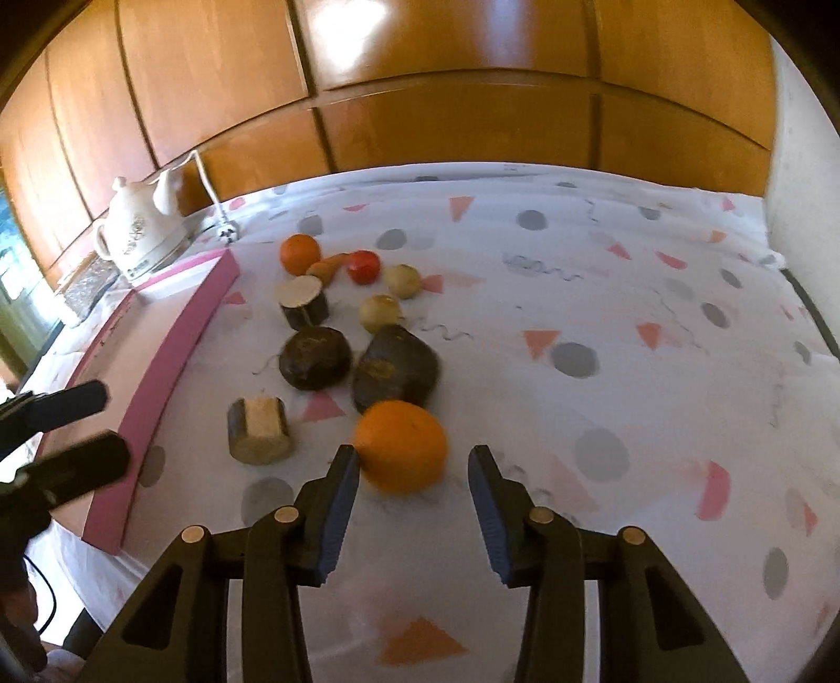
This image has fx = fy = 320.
**Question:** gripper aperture needed for the red tomato located at (363, 264)? Give it in centimeters. Roughly is fine. Leave out the unit.
**Answer:** 3

**Question:** From this vantage point, how far off is the orange located at (400, 444)? Give it in centimeters. Roughly is fine. Leave out the unit.
**Answer:** 12

**Question:** Next, the distance between the red tomato located at (363, 264) and the orange located at (400, 444). Give it in centimeters. Roughly is fine. Leave out the unit.
**Answer:** 17

